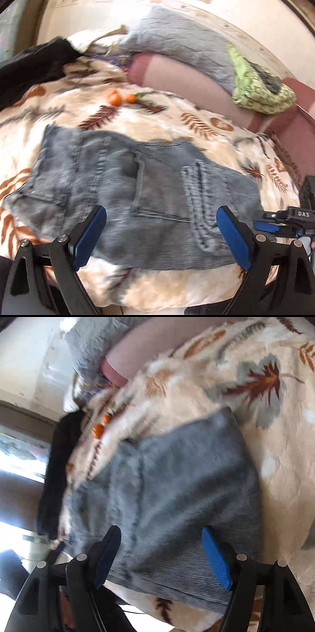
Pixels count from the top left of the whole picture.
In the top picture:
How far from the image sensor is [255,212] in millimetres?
222

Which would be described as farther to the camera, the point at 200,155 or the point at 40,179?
the point at 200,155

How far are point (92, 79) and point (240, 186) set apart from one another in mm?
565

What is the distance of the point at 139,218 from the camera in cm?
15.1

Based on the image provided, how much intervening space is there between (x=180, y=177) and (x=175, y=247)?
0.407 ft

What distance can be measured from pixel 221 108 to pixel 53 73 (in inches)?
30.22

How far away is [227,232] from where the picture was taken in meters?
0.083

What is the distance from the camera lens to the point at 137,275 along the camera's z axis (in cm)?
13.1

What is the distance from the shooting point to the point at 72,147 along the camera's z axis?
0.181 metres

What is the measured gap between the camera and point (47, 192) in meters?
0.134

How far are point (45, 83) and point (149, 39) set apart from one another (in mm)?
475

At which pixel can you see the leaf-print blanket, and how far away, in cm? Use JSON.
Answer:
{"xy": [165, 114], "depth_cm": 45.3}

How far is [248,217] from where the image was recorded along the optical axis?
22.8 cm

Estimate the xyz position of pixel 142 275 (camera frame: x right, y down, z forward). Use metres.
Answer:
(-0.018, 0.136, 0.132)

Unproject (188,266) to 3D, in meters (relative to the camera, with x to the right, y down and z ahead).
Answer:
(0.034, 0.122, 0.132)

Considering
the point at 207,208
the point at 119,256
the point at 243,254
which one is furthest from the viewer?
the point at 207,208

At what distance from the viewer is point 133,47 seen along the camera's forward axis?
0.551 metres

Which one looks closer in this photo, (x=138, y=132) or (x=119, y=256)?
(x=119, y=256)
